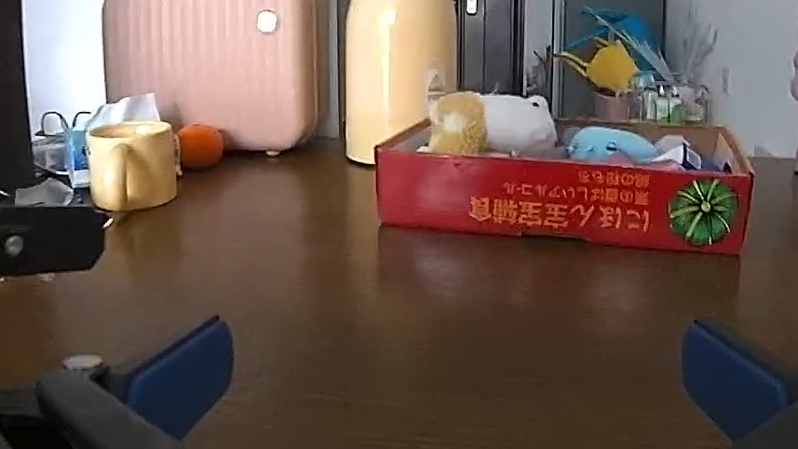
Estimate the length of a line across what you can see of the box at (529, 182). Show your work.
Physical size: about 32.6 cm
Endpoints: (376, 177), (751, 191)
Apparent size = sqrt((751 - 376)^2 + (191 - 177)^2) = 375 px
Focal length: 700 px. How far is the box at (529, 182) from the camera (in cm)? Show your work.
Depth = focal length * physical size / apparent size = 700 * 32.6 / 375 = 60.9 cm
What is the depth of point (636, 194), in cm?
56.4
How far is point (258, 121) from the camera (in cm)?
87.4
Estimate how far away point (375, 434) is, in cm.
31.5
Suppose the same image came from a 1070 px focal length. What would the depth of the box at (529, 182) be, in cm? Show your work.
Depth = focal length * physical size / apparent size = 1070 * 32.6 / 375 = 93.0 cm
